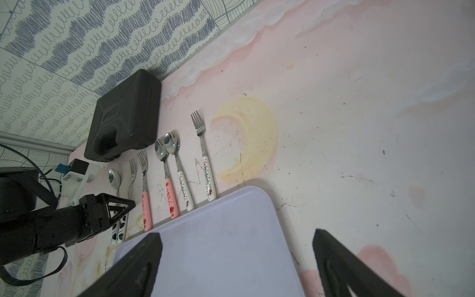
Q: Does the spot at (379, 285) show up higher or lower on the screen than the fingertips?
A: Lower
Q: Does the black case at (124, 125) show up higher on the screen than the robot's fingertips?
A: Yes
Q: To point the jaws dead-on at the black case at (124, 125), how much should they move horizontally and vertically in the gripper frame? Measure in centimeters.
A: 26 centimeters left / 5 centimeters down
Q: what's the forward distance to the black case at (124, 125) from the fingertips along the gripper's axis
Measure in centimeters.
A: Around 30 centimeters
